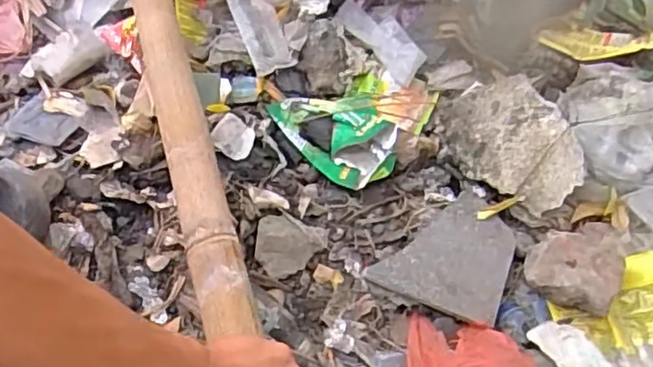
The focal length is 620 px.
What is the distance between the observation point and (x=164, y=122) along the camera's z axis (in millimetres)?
574

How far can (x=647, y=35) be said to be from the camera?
79.0 cm

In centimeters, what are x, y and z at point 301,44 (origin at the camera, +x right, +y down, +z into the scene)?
(-3.2, -17.1, 76.1)

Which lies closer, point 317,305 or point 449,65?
point 317,305

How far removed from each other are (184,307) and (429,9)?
1.588 feet

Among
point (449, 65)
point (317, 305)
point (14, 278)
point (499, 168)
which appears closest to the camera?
point (14, 278)

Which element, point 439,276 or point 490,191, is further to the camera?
point 490,191

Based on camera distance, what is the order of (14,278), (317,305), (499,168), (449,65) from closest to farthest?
(14,278) < (317,305) < (499,168) < (449,65)

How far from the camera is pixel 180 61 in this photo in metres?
0.600

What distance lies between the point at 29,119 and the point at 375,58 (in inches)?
16.67

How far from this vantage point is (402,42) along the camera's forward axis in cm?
78.7

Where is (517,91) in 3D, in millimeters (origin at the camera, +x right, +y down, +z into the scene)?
(210, -103, 713)

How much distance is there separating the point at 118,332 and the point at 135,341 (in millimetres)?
14

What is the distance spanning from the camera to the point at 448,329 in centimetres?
63.9

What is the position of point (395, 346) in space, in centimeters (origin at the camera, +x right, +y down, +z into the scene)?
(6.5, 15.7, 62.3)

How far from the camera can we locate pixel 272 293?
0.627 metres

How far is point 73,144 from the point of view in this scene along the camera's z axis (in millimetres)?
662

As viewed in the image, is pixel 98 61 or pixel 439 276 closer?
pixel 439 276

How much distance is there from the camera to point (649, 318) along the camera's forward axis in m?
0.652

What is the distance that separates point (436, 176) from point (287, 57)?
225mm

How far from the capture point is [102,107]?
68.6cm

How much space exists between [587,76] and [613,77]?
1.06 inches

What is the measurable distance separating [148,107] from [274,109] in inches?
5.88
